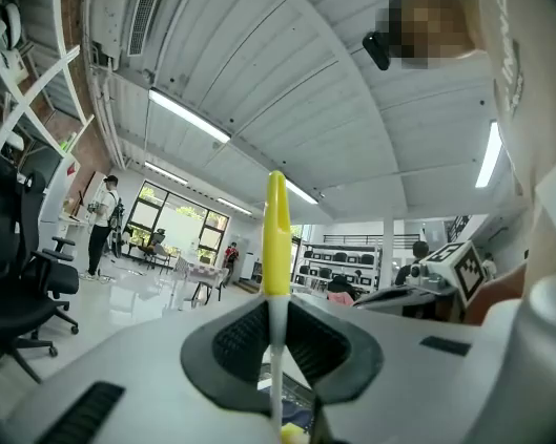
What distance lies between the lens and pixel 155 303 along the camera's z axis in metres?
2.029

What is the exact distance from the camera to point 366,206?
3.628m

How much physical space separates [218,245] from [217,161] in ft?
10.597

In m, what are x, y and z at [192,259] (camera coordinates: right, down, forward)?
(-1.539, 0.698, 2.641)

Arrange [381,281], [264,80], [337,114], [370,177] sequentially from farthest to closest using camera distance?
[381,281] > [370,177] > [337,114] > [264,80]

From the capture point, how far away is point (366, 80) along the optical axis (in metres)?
1.136

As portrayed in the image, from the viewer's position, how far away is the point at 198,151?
116.06 inches

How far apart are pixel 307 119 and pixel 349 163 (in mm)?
1069

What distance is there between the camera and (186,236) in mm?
4961

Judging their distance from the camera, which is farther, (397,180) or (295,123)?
(397,180)

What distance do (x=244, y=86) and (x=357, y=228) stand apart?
5.640 meters

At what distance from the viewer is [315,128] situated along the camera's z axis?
194.5 cm

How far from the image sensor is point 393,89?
1118 millimetres

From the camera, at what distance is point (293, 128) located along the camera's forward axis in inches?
79.96

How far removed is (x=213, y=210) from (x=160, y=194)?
6.520 ft

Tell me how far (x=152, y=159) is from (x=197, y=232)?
2745 millimetres

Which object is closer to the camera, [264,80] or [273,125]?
[264,80]

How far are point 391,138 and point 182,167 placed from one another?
13.863 feet

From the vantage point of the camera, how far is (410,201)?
113.90 inches

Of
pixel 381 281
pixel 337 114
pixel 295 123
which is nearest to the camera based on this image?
pixel 337 114

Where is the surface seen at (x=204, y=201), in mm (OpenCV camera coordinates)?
(-2600, -733, 5264)

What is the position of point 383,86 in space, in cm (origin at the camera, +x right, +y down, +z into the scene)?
(109.1, -138.2, 113.5)

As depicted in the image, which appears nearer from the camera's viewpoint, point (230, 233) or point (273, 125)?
point (273, 125)
